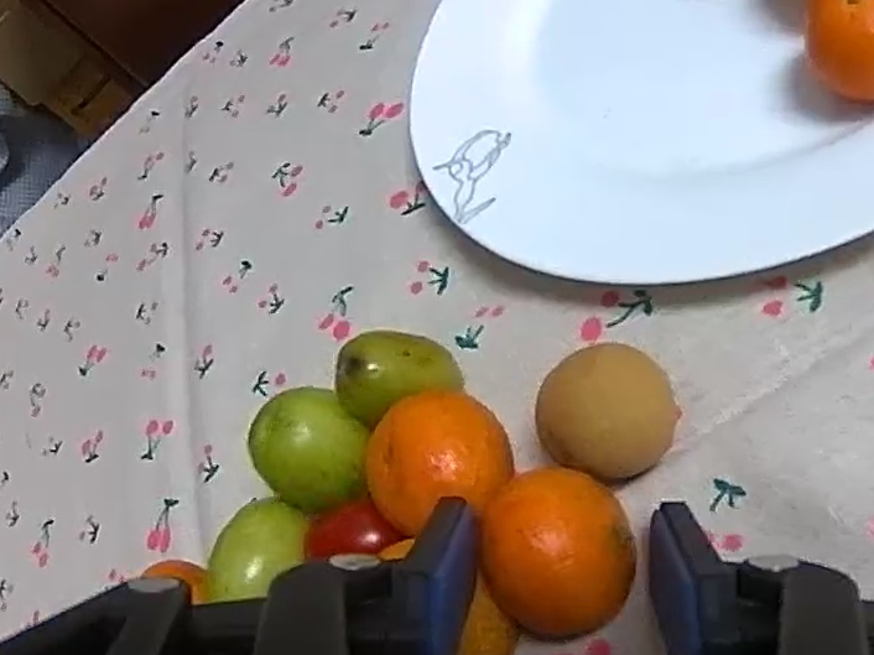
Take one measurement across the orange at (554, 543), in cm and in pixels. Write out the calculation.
True size ≈ 3.2 cm
Edges: (532, 469), (582, 634)
Size in pixels = sqrt((582 - 532)^2 + (634 - 469)^2) = 172 px
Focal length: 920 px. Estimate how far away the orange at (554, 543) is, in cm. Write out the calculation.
Distance = focal length * true size / size in pixels = 920 * 3.2 / 172 = 17.1 cm
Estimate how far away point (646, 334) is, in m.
0.201
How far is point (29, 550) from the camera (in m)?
0.292
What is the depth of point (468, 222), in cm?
22.9
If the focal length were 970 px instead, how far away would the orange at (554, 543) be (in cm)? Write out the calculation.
Distance = focal length * true size / size in pixels = 970 * 3.2 / 172 = 18.0 cm
